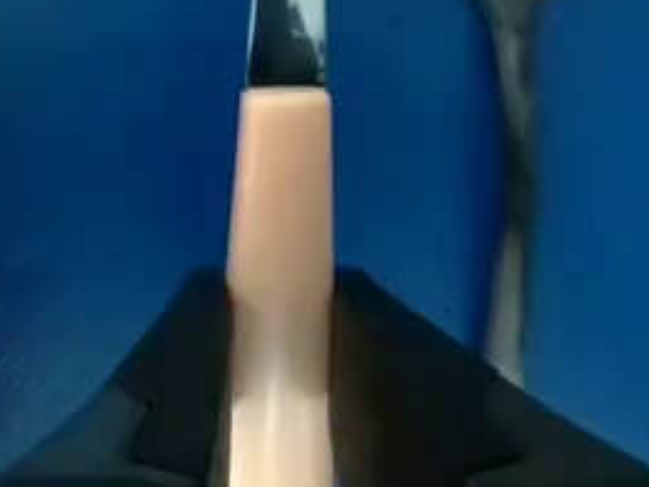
Point (455, 468) has a depth from the camera of 0.07 metres.
Relative to the camera, point (605, 203) sits at a depth of 0.13 metres.
The distance between the lens and point (86, 425) is 0.06 metres.
Point (233, 131) has a depth from the camera of 0.11 metres.
Seen from the camera, point (393, 63) lies at a depth of 0.11 metres.
Looking through the camera, point (36, 413) is about 0.12 metres away.
From the viewpoint of this photo, point (375, 310) is 0.09 metres away.
